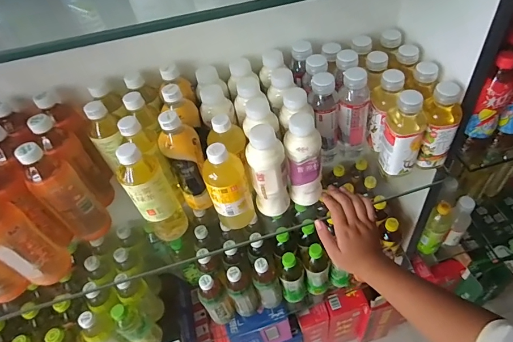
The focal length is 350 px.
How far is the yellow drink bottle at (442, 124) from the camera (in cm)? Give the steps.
Endpoints: (447, 80), (435, 168)
Physical span ≈ 16.3 cm
Apparent span = sqrt((447 - 435)^2 + (168 - 80)^2) = 89 px
Depth = focal length * physical span / apparent span = 350 * 16.3 / 89 = 64.1 cm
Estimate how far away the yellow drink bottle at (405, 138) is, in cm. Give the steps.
Endpoints: (411, 89), (397, 176)
Physical span ≈ 16.0 cm
Apparent span = sqrt((411 - 397)^2 + (176 - 89)^2) = 88 px
Depth = focal length * physical span / apparent span = 350 * 16.0 / 88 = 63.6 cm
